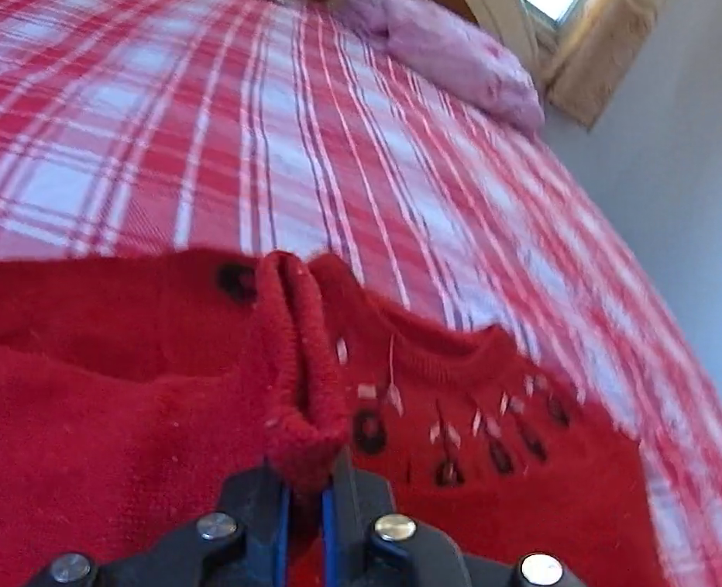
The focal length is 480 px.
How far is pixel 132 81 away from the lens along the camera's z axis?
0.400 m

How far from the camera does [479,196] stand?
23.73 inches

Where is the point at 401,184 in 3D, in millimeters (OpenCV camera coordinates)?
(45, -119, 505)

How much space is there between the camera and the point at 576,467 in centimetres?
29.9

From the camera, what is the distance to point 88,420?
0.508ft

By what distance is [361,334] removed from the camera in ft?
0.913

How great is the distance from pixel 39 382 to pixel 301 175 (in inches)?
11.48

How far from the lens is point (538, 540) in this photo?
0.226 meters

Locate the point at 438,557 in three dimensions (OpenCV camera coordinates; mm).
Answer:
(13, 42, 67)

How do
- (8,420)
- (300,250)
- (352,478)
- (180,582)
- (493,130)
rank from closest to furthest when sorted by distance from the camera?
(180,582), (352,478), (8,420), (300,250), (493,130)

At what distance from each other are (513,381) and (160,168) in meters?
0.293

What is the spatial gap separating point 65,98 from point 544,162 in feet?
3.575

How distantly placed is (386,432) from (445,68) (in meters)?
1.058

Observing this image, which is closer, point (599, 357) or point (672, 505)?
point (672, 505)

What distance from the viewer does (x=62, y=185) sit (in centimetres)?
24.2

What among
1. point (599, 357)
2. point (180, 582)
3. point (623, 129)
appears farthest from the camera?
point (623, 129)

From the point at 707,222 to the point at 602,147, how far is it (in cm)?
56.8

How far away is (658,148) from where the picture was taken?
1760mm

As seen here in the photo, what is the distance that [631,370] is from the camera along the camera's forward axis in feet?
1.588

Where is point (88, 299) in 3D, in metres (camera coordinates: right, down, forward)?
(-0.128, 0.002, 0.197)

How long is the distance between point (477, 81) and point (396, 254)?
3.104 ft

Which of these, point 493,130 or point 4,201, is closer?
point 4,201

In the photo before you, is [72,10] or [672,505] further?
[72,10]
